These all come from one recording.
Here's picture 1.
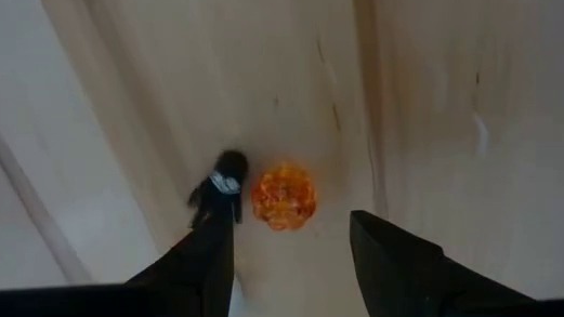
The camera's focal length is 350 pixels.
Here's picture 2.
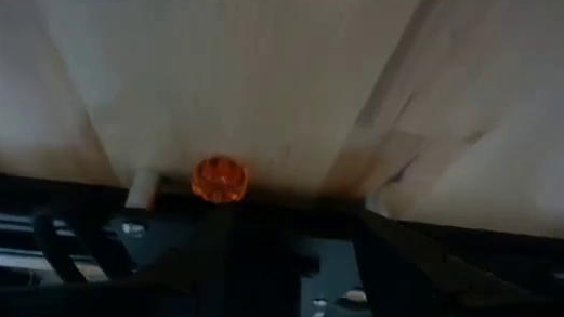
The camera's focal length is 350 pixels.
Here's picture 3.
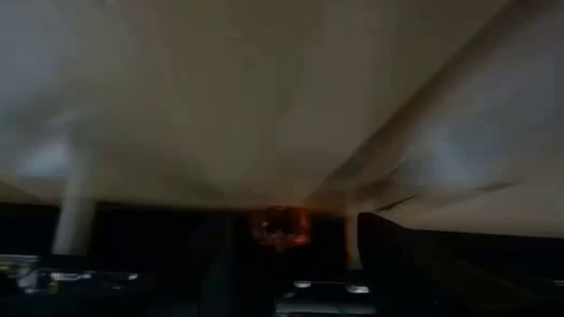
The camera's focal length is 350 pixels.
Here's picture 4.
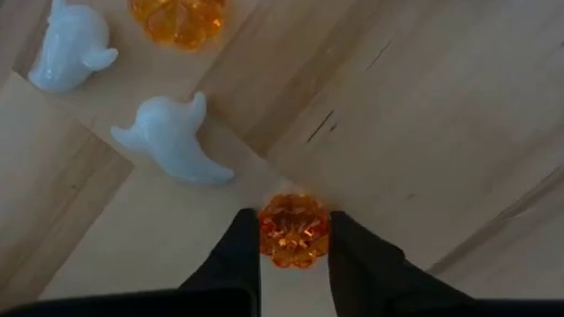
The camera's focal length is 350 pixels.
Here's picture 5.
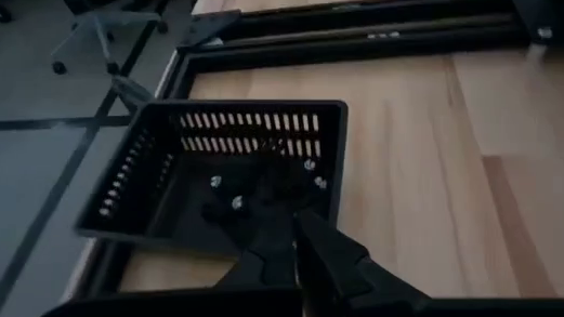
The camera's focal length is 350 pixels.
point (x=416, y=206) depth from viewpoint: 232 mm
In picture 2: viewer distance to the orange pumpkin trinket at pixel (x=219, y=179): 136 mm
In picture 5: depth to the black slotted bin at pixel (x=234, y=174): 264 mm
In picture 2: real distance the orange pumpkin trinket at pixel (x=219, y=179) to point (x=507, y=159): 109 mm
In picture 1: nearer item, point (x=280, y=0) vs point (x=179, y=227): point (x=280, y=0)
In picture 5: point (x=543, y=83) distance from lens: 275 mm
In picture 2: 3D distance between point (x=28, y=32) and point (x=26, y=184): 90 mm
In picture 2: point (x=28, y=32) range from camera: 92 mm
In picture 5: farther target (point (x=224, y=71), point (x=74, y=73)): point (x=74, y=73)
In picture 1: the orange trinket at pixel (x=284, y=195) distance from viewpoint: 117 mm
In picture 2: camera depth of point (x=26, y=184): 154 mm
